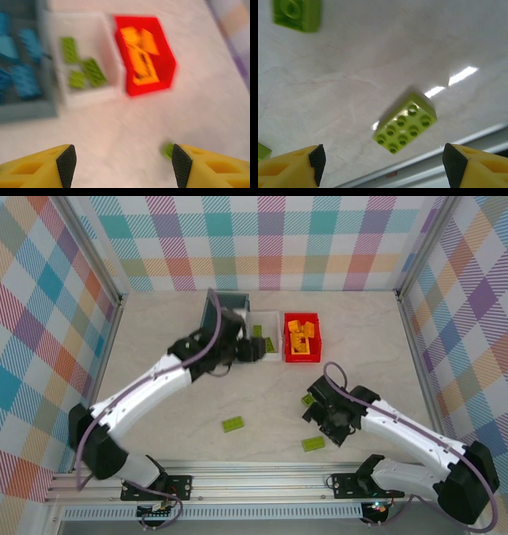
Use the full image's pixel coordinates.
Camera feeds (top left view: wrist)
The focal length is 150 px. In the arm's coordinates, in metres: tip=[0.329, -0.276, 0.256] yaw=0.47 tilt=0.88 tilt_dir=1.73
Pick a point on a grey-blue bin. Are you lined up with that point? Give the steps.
Grey-blue bin: at (27, 111)
Going straight down, the gripper lands at: (81, 153)
Gap right in the image ~ -0.096 m
Gap up in the image ~ 0.063 m
Image right, in the arm's axes = (cos(yaw), sin(yaw)) = (cos(0.47), sin(0.47)) = (0.892, 0.453)
Image up, in the arm's axes = (-sin(yaw), cos(yaw)) = (-0.453, 0.892)
Move = gap right * image right + gap up * image up = -0.096 * (0.892, 0.453) + 0.063 * (-0.453, 0.892) = (-0.114, 0.013) m
Target = tip + move = (0.329, -0.276) + (-0.114, 0.013) = (0.215, -0.263) m
Length of the move = sqrt((-0.114)**2 + 0.013**2) = 0.115 m
Lined up (within 0.02 m)? 0.115 >= 0.02, so no
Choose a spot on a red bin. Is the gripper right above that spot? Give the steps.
Red bin: at (151, 88)
Going straight down, the gripper lands at: (81, 153)
Gap right in the image ~ 0.138 m
Gap up in the image ~ 0.139 m
Image right, in the arm's axes = (cos(yaw), sin(yaw)) = (cos(0.47), sin(0.47)) = (0.892, 0.453)
Image up, in the arm's axes = (-sin(yaw), cos(yaw)) = (-0.453, 0.892)
Move = gap right * image right + gap up * image up = 0.138 * (0.892, 0.453) + 0.139 * (-0.453, 0.892) = (0.060, 0.187) m
Target = tip + move = (0.329, -0.276) + (0.060, 0.187) = (0.389, -0.089) m
Length of the move = sqrt(0.060**2 + 0.187**2) = 0.196 m
Lined up (within 0.02 m)? 0.196 >= 0.02, so no
